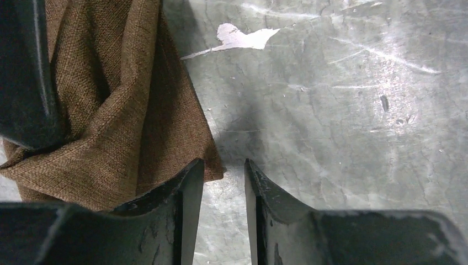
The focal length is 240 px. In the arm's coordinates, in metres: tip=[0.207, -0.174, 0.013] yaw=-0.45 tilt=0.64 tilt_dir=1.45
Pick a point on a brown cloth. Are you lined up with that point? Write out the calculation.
Brown cloth: pixel (138, 134)
Going straight down, the gripper lands at: (226, 158)
Gap right in the image ≈ -0.041 m
Gap up in the image ≈ 0.021 m
Image right, in the arm's axes = (cos(yaw), sin(yaw)) = (cos(-0.45), sin(-0.45)) = (0.900, -0.435)
Image up, in the arm's axes = (-sin(yaw), cos(yaw)) = (0.435, 0.900)
Move = gap right × image right + gap up × image up = -0.041 × (0.900, -0.435) + 0.021 × (0.435, 0.900) = (-0.028, 0.037) m
Target = tip + move = (0.207, -0.174) + (-0.028, 0.037) = (0.179, -0.137) m
Length of the move = √((-0.028)² + 0.037²) = 0.046 m
Lined up (within 0.02 m)? 0.046 ≥ 0.02, so no
